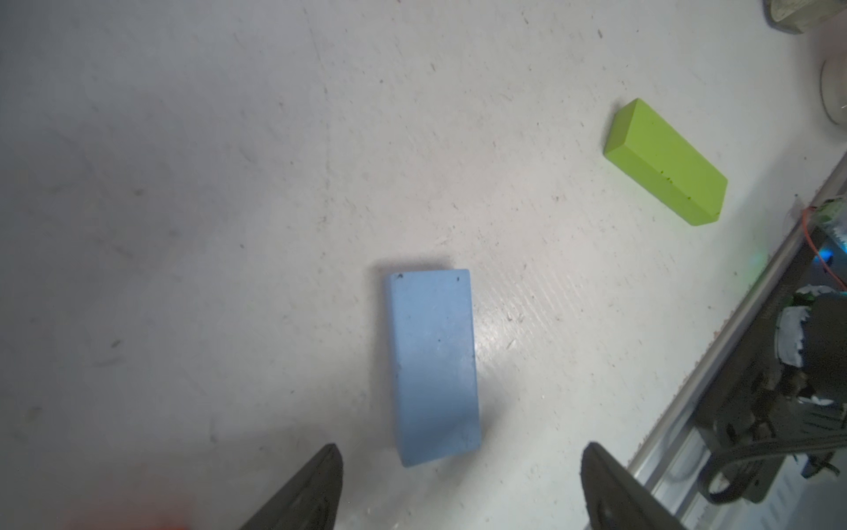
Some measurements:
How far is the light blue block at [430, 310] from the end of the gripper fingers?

4.2 cm

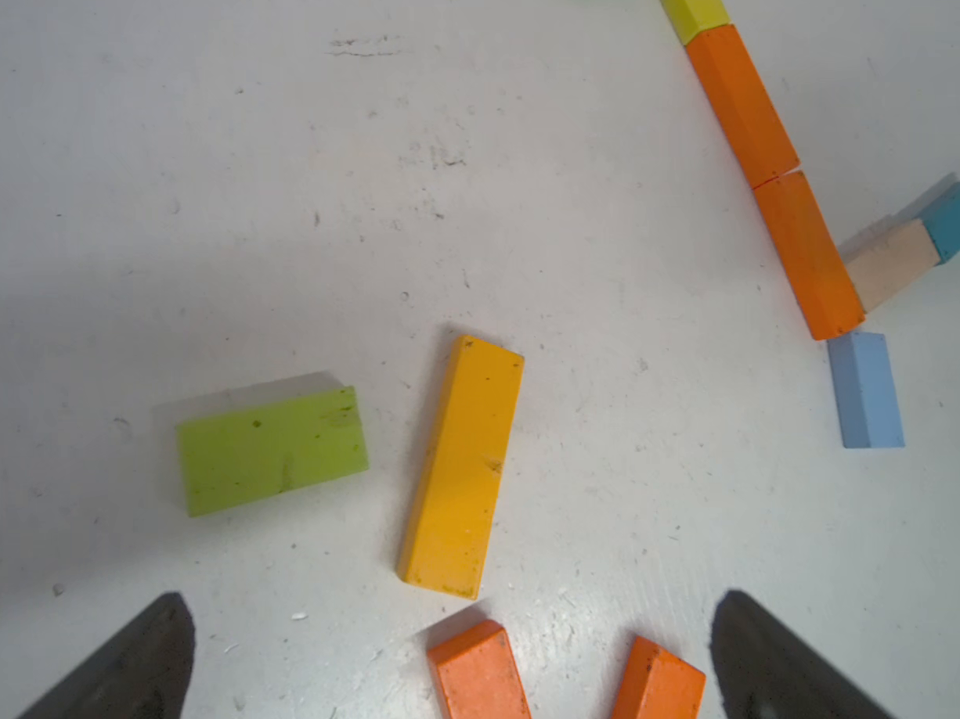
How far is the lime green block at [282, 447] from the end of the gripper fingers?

9.9 cm

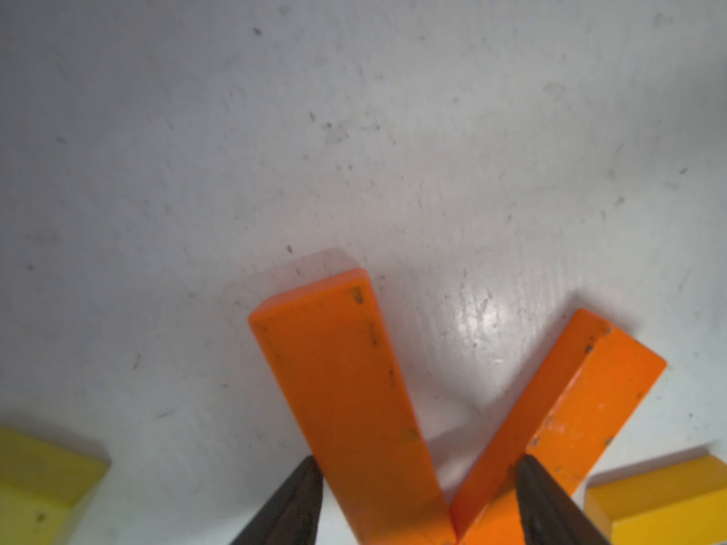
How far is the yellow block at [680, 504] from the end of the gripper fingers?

10.9 cm

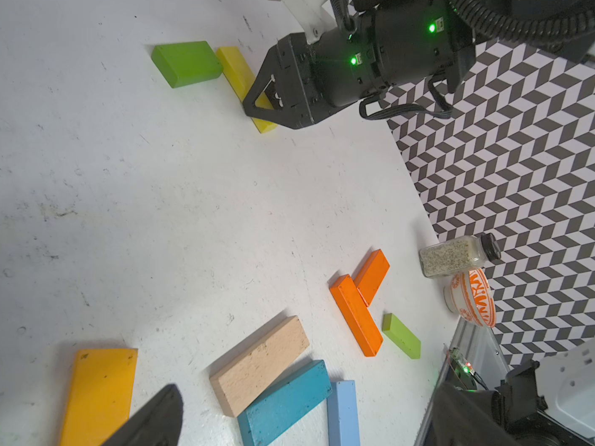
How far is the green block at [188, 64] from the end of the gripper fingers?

27.1 cm

